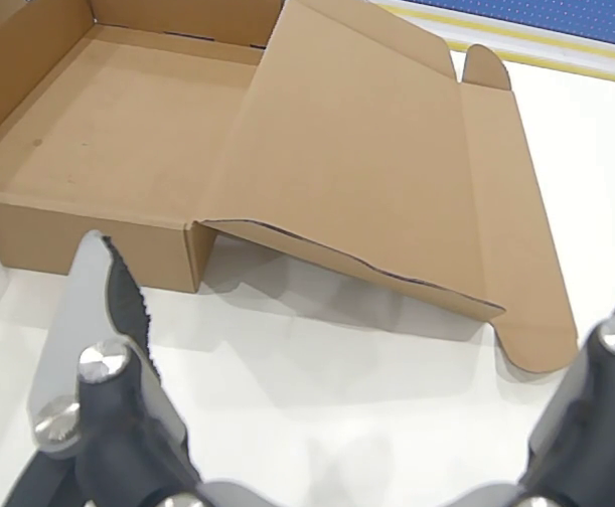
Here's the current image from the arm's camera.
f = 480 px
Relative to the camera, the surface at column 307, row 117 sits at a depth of 37 centimeters.
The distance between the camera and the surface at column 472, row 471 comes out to 27 centimeters.
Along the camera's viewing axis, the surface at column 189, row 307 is 32 centimeters out.
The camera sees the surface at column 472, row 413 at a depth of 29 centimeters.
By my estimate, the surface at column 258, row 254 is 35 centimeters from the camera.
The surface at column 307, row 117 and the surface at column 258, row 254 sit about 11 centimeters from each other.
